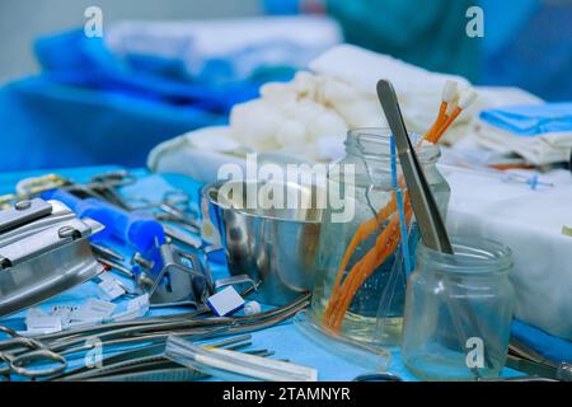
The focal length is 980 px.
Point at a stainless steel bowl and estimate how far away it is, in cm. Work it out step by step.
Position in the image: (268, 237)
Opposite edges: (228, 182), (306, 290)
Apparent size = sqrt((306 - 228)**2 + (290 - 182)**2) = 133 px
Actual size ~ 11.3 cm
Distance from the camera = focal length * actual size / apparent size = 980 * 11.3 / 133 = 83.3 cm
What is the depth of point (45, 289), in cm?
79.5
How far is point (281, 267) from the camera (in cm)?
82.5
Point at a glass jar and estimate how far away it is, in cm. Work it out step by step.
Position in the image: (342, 235)
Opposite edges: (352, 337), (385, 129)
Apparent size = sqrt((385 - 352)**2 + (337 - 129)**2) = 211 px
Actual size ~ 16.7 cm
Distance from the camera = focal length * actual size / apparent size = 980 * 16.7 / 211 = 77.6 cm
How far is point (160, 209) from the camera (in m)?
1.054
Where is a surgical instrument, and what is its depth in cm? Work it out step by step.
Position in the image: (421, 197)
Opposite edges: (380, 80), (479, 375)
Apparent size = sqrt((479 - 380)**2 + (375 - 80)**2) = 311 px
Actual size ~ 22.4 cm
Distance from the camera = focal length * actual size / apparent size = 980 * 22.4 / 311 = 70.6 cm
